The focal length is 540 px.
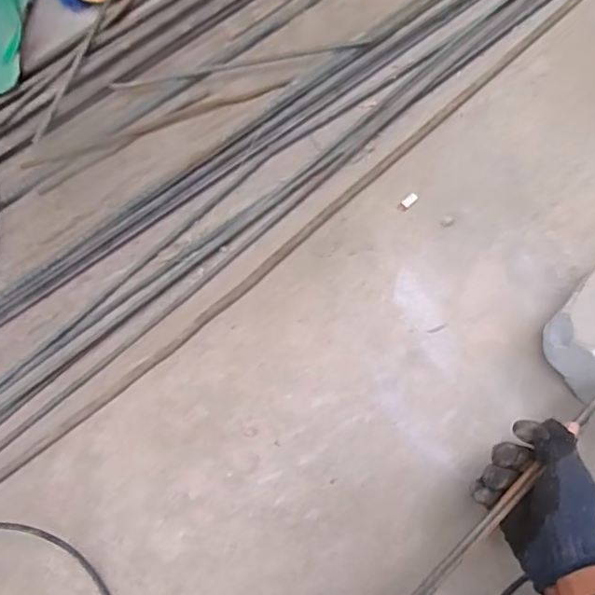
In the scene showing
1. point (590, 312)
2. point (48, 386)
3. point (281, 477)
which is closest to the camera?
point (590, 312)

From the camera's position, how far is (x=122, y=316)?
0.66 m

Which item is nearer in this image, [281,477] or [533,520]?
[533,520]

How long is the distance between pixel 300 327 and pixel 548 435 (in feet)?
1.00

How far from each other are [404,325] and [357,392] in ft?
0.33

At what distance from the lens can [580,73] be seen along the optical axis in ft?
2.48

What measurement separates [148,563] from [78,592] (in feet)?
0.24

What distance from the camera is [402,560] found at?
1.708 feet

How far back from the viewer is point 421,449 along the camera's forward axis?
0.57 metres

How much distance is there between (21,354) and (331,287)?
0.37m

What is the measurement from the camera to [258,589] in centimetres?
52.7

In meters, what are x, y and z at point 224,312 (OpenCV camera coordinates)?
(-0.083, 0.026, 0.655)

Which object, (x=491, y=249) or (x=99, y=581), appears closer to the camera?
(x=99, y=581)

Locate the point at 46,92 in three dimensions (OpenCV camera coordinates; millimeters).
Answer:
(-323, -257, 786)

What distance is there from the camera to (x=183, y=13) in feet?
2.75

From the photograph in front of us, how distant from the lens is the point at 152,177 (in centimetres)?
72.9

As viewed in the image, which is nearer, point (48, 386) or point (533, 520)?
point (533, 520)

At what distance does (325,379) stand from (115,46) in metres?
0.55

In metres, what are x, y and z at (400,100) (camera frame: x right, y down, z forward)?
(0.144, -0.256, 0.759)

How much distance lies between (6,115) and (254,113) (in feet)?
1.06

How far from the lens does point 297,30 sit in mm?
838

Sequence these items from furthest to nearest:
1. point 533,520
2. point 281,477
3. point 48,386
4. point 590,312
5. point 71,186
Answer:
point 71,186, point 48,386, point 281,477, point 590,312, point 533,520

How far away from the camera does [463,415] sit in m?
0.58
